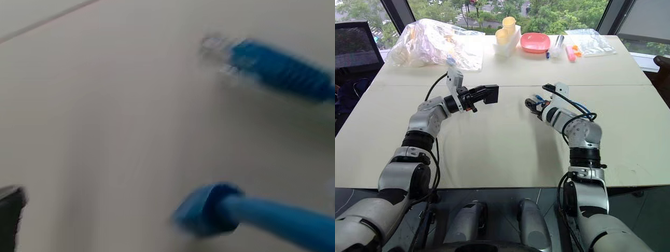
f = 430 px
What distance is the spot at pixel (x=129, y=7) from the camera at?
16.5 centimetres
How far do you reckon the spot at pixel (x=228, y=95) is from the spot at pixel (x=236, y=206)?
5.6 centimetres
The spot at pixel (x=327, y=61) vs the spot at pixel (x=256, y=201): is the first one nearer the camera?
no
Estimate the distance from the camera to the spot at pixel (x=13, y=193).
8.7 centimetres
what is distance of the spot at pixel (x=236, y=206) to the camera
7.8 centimetres
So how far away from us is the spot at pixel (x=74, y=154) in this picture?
14.2 centimetres
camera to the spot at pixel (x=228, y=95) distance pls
12.9 centimetres
